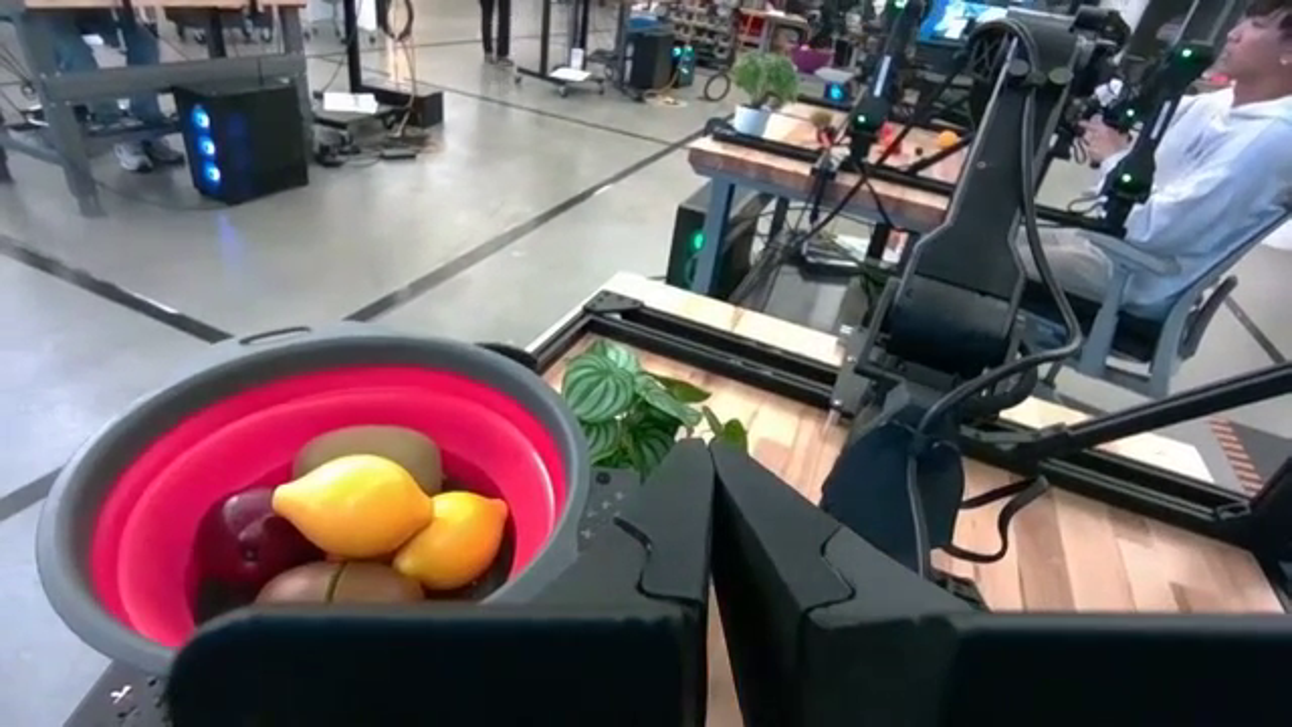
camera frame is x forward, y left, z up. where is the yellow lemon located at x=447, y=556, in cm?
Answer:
(28.9, 9.0, -8.3)
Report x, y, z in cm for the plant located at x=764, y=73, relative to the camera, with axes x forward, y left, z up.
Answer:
(180.3, -31.6, 81.8)
